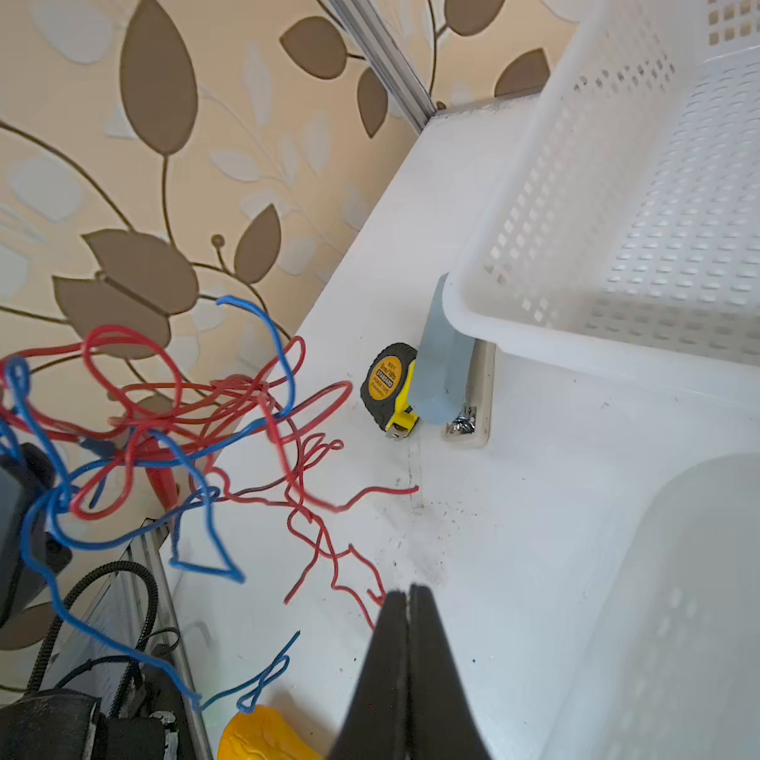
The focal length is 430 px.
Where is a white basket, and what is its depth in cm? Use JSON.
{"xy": [745, 212], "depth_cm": 28.4}
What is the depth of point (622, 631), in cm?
22.8
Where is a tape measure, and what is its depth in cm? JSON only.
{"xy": [390, 375], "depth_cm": 38.4}
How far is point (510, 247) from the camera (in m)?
0.293
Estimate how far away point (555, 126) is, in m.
0.303
